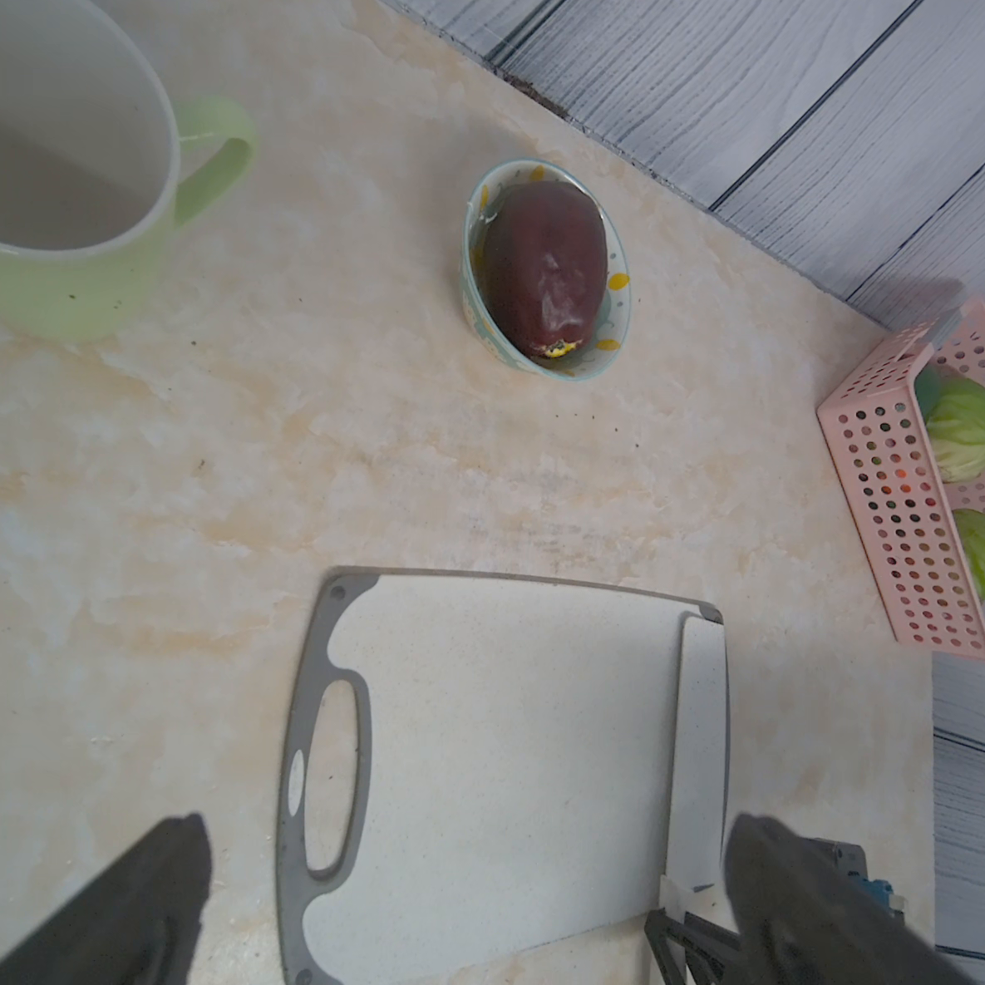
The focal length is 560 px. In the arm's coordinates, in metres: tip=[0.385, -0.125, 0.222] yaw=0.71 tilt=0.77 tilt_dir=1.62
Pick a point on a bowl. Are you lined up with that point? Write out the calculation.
Bowl: pixel (590, 360)
Where the gripper would land if lowered straight down: (229, 664)
Error right in the image ≈ 0.192 m
Error up in the image ≈ 0.162 m
Image right, in the arm's axes = (cos(yaw), sin(yaw)) = (cos(0.71), sin(0.71)) = (0.758, 0.652)
Image up, in the arm's axes = (-sin(yaw), cos(yaw)) = (-0.652, 0.758)
Move = error right * image right + error up * image up = 0.192 * (0.758, 0.652) + 0.162 * (-0.652, 0.758) = (0.040, 0.248) m
Goal = tip + move = (0.385, -0.125) + (0.040, 0.248) = (0.425, 0.123) m
Distance to move = sqrt(0.040^2 + 0.248^2) = 0.251 m
Lined up (within 0.02 m)? 0.251 >= 0.02, so no
